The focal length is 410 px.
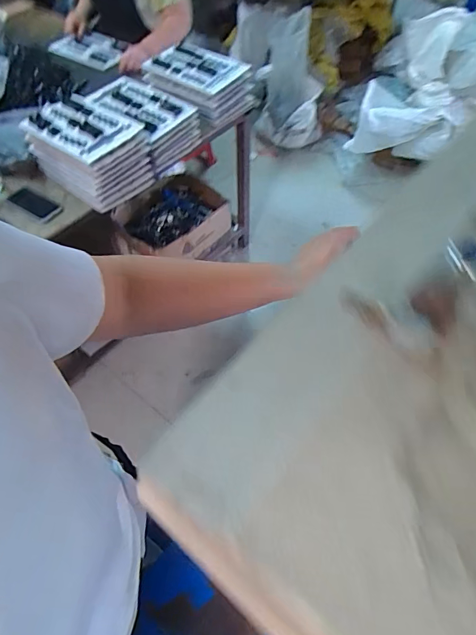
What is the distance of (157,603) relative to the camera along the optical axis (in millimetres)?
452

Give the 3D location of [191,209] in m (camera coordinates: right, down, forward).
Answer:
(-0.212, -0.491, 1.887)

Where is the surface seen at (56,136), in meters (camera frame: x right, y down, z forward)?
(-0.484, -0.483, 1.104)

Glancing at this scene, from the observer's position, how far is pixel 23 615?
0.21 metres

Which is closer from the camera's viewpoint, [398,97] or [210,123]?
[210,123]

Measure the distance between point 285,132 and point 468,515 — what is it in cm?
268.7

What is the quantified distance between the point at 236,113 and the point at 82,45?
825 millimetres

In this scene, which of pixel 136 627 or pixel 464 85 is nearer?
pixel 136 627

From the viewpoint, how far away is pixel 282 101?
240.8 cm

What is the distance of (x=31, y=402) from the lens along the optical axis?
9.52 inches

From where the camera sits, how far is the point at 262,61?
2468 millimetres

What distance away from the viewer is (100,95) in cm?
127.6

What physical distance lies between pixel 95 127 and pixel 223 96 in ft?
1.53

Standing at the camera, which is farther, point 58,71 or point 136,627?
point 58,71

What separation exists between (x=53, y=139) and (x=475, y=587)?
126.6cm

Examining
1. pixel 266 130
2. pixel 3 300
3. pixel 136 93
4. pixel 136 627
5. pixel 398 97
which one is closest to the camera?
pixel 3 300

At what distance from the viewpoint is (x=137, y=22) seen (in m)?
1.75

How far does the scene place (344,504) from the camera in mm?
103

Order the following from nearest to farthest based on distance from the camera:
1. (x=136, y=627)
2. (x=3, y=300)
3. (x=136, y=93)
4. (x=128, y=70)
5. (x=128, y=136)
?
(x=3, y=300), (x=136, y=627), (x=128, y=136), (x=136, y=93), (x=128, y=70)

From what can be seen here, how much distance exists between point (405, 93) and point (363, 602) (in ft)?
8.93

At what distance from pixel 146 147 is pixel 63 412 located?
3.453ft

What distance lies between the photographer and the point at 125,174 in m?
1.14

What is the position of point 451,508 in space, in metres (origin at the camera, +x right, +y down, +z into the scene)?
(0.053, 0.048, 0.103)
